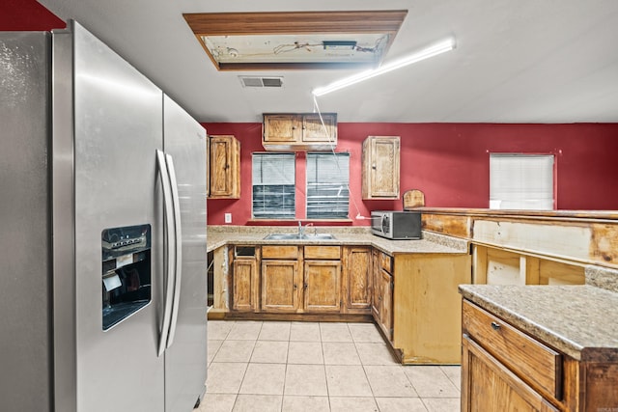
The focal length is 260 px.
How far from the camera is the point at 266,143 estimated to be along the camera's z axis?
3270mm

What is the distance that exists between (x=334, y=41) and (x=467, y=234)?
1.92m

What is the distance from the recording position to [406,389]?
1.91 meters

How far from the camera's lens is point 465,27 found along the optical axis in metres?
1.73

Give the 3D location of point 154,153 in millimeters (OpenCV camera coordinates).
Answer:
(-631, -214, 1074)

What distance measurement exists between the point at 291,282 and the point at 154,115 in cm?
230

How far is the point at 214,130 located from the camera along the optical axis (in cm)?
371

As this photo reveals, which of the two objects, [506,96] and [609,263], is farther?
[506,96]

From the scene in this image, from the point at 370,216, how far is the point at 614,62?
2.63 m

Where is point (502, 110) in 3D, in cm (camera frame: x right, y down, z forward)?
(241, -119, 326)

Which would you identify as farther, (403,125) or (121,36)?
(403,125)

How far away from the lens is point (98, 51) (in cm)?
80

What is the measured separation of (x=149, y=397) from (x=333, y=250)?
7.05 feet

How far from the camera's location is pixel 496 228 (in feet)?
6.32

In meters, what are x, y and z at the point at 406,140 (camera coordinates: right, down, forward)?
(1.37, -0.93, 3.71)

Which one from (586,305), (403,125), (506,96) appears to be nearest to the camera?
(586,305)

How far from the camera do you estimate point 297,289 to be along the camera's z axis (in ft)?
9.70

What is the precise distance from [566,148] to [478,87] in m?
2.24

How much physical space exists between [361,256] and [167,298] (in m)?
2.23

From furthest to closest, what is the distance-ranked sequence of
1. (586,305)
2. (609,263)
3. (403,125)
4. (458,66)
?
(403,125) → (458,66) → (609,263) → (586,305)

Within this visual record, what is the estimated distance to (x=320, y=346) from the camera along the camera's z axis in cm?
245

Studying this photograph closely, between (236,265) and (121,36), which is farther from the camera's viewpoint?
(236,265)

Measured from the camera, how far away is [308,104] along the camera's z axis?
9.96 ft
